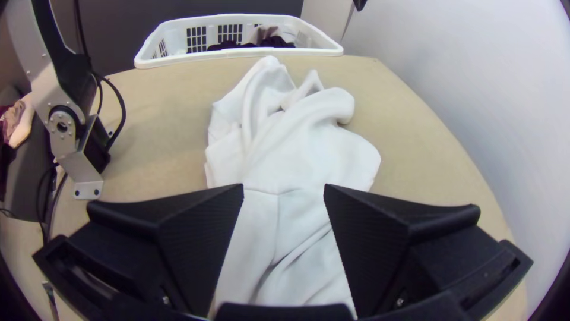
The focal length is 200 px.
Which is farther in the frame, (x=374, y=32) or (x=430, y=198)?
(x=374, y=32)

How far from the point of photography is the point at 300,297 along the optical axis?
14.1 centimetres

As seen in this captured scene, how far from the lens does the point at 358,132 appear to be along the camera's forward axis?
30.6 centimetres

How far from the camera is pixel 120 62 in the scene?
0.914 m

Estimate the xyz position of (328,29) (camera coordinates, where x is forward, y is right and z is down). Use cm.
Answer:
(99.7, 23.7, -58.8)

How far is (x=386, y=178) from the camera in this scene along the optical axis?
253 mm

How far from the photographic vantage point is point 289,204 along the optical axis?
175 mm

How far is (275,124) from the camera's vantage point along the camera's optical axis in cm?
21.6

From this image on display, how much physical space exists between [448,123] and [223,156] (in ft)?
1.988

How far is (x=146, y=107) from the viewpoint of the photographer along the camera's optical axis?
0.273 meters

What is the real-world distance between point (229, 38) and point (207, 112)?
1.906ft

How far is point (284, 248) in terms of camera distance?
0.530ft

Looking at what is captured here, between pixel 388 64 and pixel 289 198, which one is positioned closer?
pixel 289 198

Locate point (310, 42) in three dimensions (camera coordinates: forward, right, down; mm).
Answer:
(666, 87, -332)

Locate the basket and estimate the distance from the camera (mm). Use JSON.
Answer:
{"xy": [238, 54], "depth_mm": 414}

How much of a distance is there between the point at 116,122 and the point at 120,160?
0.085 meters

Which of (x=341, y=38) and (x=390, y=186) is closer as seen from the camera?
(x=390, y=186)

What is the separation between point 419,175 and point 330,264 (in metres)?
0.201
